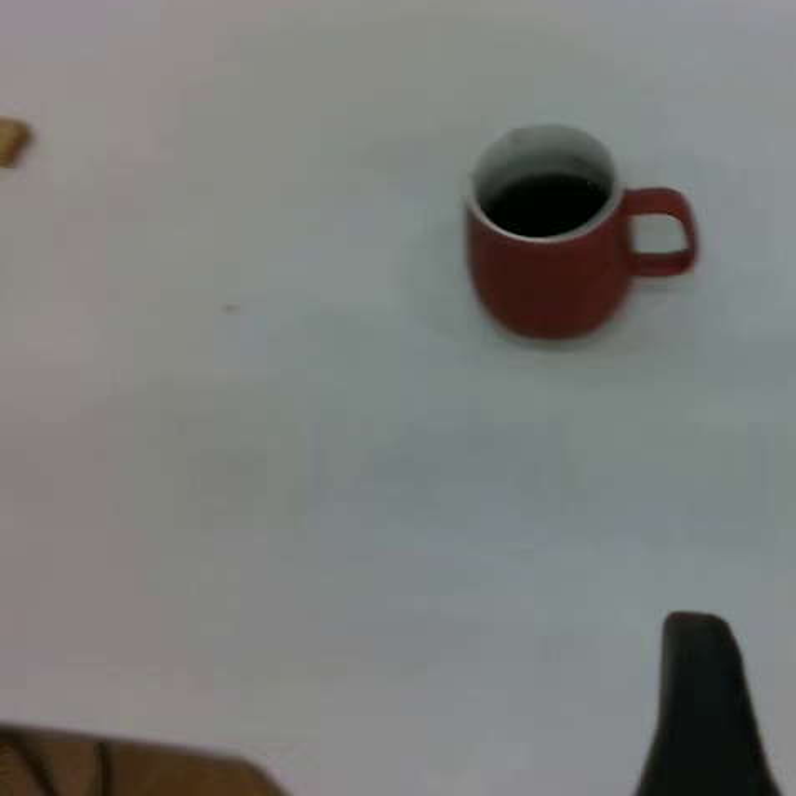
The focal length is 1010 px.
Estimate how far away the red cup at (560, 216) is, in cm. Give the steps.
Actual span ≈ 10.9 cm
Edge pixels: (507, 133), (618, 306)
Apparent span = √((618 − 507)² + (306 − 133)²) = 206 px
Depth = focal length × actual span / apparent span = 1010 × 10.9 / 206 = 53.4 cm
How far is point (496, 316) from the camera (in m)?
0.56
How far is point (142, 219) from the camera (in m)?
0.61
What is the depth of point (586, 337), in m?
0.56
